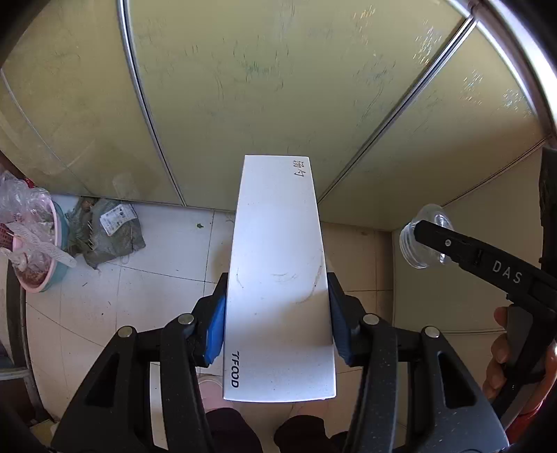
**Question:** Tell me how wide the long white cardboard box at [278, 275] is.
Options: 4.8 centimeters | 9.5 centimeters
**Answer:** 4.8 centimeters

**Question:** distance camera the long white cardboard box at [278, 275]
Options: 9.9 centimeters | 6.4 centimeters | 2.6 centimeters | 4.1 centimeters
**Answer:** 9.9 centimeters

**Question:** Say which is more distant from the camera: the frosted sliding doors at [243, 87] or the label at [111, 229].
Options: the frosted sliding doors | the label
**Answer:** the label

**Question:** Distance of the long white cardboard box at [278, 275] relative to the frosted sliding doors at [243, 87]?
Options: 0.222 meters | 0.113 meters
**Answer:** 0.222 meters

